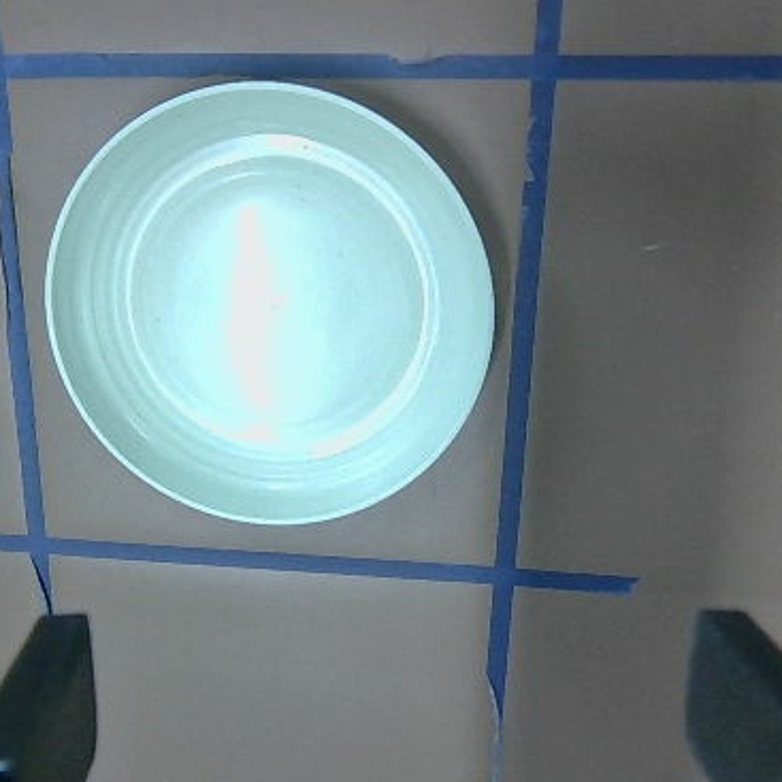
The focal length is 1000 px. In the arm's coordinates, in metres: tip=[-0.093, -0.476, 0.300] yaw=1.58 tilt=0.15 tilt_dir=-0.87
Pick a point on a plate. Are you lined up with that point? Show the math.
Plate: pixel (269, 301)
Where the gripper would land: (435, 287)
Gap right in the picture ≈ -0.073 m
Gap up in the picture ≈ -0.007 m
Picture right, in the arm's axes = (cos(yaw), sin(yaw)) = (cos(1.58), sin(1.58)) = (-0.009, 1.000)
Picture up, in the arm's axes = (-sin(yaw), cos(yaw)) = (-1.000, -0.009)
Move = gap right · picture right + gap up · picture up = -0.073 · (-0.009, 1.000) + (-0.007) · (-1.000, -0.009) = (0.008, -0.073) m
Goal = tip + move = (-0.093, -0.476) + (0.008, -0.073) = (-0.085, -0.549) m
Length of the move = √(0.008² + (-0.073)²) = 0.073 m
Lined up (within 0.02 m)? 0.073 ≥ 0.02, so no
